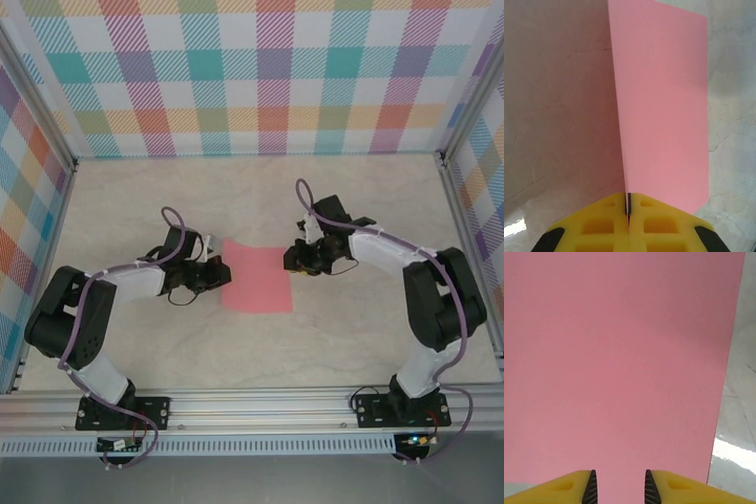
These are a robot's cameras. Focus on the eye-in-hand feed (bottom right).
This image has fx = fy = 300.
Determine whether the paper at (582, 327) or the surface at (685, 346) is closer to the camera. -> the surface at (685, 346)
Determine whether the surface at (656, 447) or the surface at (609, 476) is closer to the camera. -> the surface at (656, 447)
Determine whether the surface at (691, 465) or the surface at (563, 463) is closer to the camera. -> the surface at (691, 465)
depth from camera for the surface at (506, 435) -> 7.9 in
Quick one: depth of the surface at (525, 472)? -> 8.3 in
